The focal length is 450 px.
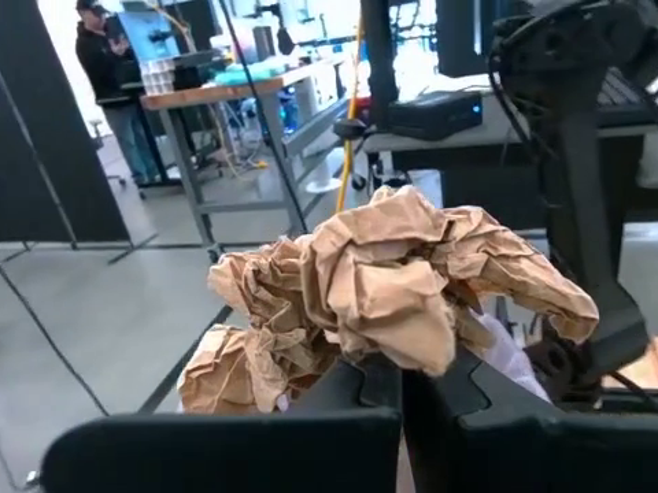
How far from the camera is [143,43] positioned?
3509 millimetres

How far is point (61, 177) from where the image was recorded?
2898 mm

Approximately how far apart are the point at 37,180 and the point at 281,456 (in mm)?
3452

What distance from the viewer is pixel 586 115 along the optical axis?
12.82 inches

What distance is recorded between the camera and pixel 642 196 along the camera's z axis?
24.35 inches

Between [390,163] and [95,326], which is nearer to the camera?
[390,163]

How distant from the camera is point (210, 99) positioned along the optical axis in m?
2.139

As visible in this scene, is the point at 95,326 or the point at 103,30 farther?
the point at 103,30

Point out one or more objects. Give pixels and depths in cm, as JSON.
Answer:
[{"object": "crumpled tan paper wad", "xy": [379, 288], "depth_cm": 8.2}]

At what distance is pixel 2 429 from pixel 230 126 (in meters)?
2.595

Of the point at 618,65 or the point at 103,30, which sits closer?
the point at 618,65

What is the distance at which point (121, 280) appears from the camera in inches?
113.21

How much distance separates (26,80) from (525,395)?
10.718 ft

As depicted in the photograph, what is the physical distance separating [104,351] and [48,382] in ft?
0.818

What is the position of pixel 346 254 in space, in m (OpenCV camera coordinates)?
(0.004, 0.002, 0.090)

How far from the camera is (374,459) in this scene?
3.4cm

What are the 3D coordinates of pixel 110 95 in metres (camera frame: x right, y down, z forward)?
(-1.708, -1.189, 3.605)

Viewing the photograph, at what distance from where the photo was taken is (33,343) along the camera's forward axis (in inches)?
94.01
